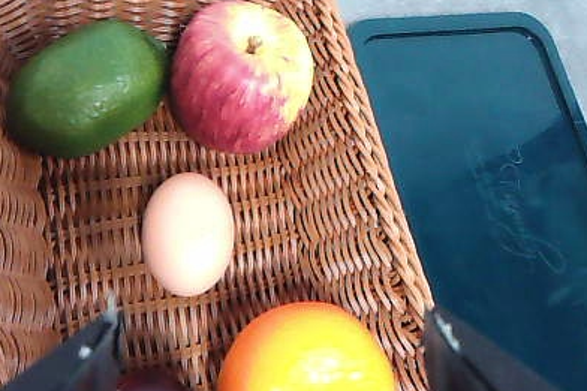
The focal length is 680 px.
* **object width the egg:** 0.04 m.
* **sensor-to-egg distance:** 0.31 m.
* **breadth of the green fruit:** 0.05 m.
